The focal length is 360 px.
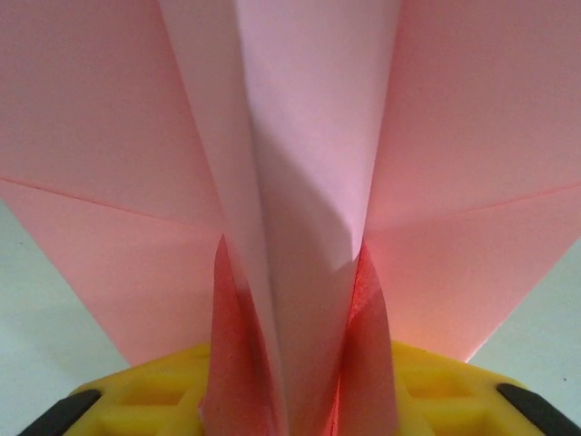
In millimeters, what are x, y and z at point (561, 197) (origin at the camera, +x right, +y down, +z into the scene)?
(63, -5, 82)

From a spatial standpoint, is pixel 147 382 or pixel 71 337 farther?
pixel 71 337

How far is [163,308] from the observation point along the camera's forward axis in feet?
0.299

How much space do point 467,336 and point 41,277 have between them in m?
0.110

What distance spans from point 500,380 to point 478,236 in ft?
0.106

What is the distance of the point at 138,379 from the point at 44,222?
0.047 metres

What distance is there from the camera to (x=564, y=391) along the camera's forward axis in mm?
95

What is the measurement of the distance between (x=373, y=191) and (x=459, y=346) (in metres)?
0.048

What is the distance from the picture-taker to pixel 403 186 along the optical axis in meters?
0.082

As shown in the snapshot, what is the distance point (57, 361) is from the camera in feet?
0.314

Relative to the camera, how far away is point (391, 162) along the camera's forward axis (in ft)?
0.264

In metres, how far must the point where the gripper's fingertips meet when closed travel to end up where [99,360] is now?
0.053

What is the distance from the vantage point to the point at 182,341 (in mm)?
93

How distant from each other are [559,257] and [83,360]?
12.5 cm

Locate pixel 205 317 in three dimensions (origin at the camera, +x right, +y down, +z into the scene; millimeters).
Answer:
(-22, 26, 92)

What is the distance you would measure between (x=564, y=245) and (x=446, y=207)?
0.103 feet

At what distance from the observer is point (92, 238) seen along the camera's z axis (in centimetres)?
8.8

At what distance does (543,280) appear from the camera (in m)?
0.088

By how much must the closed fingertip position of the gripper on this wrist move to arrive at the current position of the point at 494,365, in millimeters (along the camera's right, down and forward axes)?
(52, 4, 0)

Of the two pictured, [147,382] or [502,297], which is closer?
[147,382]

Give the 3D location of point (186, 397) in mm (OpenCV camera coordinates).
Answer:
(-18, 31, 61)

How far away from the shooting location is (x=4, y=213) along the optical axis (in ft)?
0.283

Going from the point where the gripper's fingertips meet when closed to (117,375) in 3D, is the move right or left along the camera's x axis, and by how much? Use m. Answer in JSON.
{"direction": "left", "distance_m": 0.036}
